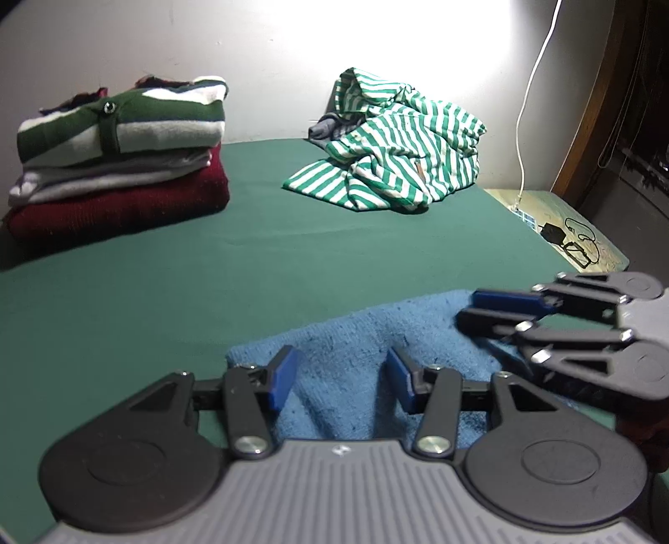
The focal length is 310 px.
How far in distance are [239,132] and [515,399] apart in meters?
0.531

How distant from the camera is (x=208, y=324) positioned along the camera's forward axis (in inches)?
8.08

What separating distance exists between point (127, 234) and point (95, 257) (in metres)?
0.044

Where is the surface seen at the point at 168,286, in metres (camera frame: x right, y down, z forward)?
(-0.141, 0.008, 0.222)

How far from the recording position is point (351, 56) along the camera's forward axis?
459 millimetres

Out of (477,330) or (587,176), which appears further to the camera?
(587,176)

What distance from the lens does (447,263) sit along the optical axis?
1.026 ft

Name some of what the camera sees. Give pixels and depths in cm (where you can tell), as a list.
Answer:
- small black charger [554, 232]: 70.0 cm
- crumpled green-and-white striped garment [397, 151]: 41.0 cm
- white cable [524, 103]
- blue knitted sweater [368, 347]: 16.0 cm

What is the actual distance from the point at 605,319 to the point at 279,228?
29.1cm

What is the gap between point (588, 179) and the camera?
1.163 m

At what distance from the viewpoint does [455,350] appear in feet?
0.543

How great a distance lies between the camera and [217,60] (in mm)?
364

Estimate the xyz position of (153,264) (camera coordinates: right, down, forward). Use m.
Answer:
(-0.166, -0.011, 0.235)

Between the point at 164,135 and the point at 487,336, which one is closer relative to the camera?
the point at 487,336

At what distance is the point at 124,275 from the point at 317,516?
260 millimetres

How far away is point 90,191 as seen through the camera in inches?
8.54

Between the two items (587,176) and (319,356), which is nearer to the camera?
(319,356)

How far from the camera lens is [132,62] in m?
0.291
